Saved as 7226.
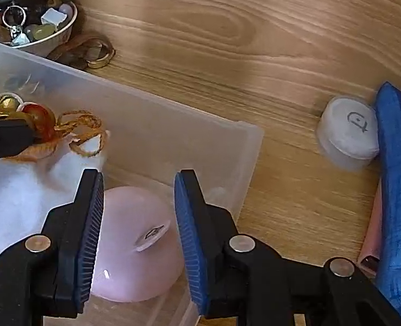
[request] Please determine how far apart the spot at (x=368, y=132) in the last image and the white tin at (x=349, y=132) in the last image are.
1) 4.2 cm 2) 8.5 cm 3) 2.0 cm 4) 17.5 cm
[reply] 3
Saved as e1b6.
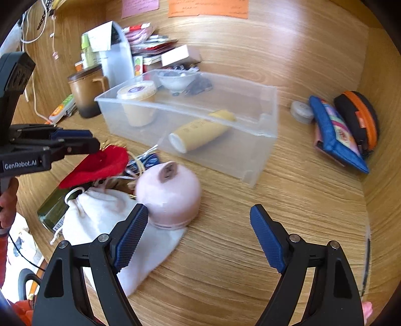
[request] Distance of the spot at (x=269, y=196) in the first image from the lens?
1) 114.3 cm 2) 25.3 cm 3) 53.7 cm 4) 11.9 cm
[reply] 2
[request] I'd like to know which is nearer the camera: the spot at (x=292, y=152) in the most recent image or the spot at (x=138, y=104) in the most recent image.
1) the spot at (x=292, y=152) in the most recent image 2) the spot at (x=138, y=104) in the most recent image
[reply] 2
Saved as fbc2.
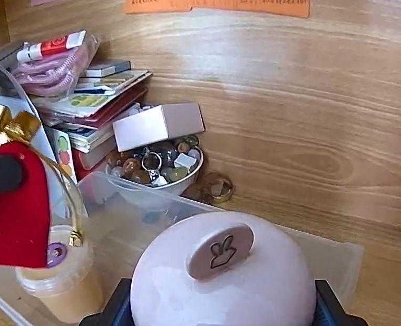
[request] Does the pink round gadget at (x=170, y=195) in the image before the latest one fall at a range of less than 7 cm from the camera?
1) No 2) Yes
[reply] 1
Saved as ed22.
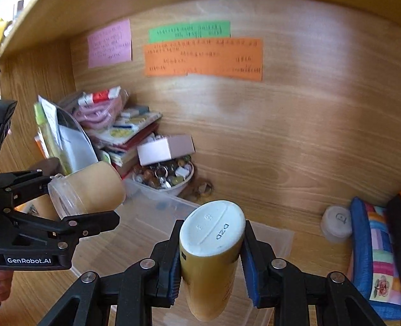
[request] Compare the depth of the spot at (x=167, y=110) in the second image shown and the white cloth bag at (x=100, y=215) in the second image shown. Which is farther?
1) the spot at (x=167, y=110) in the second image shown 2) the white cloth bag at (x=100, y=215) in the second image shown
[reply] 1
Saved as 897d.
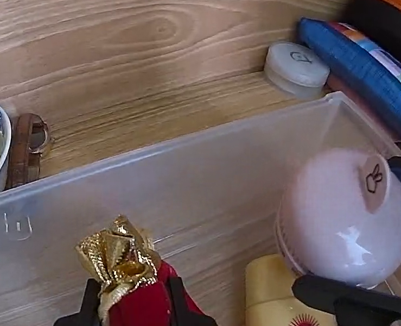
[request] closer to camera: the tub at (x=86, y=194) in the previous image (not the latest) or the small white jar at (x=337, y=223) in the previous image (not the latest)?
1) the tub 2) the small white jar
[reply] 1
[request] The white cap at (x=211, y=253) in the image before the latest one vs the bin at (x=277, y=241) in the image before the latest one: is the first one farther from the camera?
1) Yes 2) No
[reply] 2
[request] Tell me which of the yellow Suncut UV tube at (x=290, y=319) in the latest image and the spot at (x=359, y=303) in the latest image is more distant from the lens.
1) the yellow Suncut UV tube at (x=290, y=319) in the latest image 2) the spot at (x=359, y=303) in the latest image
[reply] 1
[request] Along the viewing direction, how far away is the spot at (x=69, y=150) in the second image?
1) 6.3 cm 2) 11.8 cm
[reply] 2
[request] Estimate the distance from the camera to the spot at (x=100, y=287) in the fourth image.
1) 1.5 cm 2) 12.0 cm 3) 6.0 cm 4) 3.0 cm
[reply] 3
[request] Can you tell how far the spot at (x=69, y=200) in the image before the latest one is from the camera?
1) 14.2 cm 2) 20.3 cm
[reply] 1
